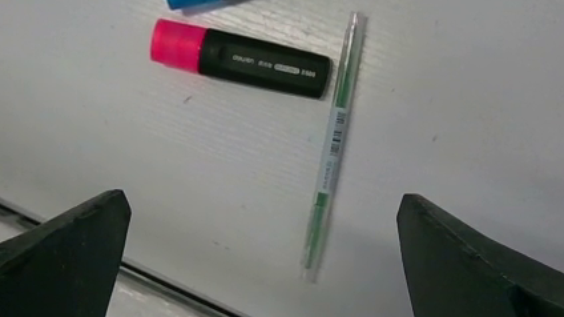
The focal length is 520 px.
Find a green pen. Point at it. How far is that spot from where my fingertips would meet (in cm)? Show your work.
Where the fingertips would meet: at (260, 206), depth ≈ 14.9 cm
Green pen: at (353, 45), depth ≈ 28.9 cm
Forward = object depth - fingertip depth = 28.9 - 14.9 = 14.0 cm
Right of the fingertips ≈ 4.6 cm
Down from the fingertips ≈ -7.0 cm
Total distance = sqrt(forward^2 + right^2 + down^2) = sqrt(14.0^2 + 4.6^2 + (-7.0)^2) = 16.3 cm
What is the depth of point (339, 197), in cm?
29.5
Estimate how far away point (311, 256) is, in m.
0.299
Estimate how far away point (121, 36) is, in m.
0.327
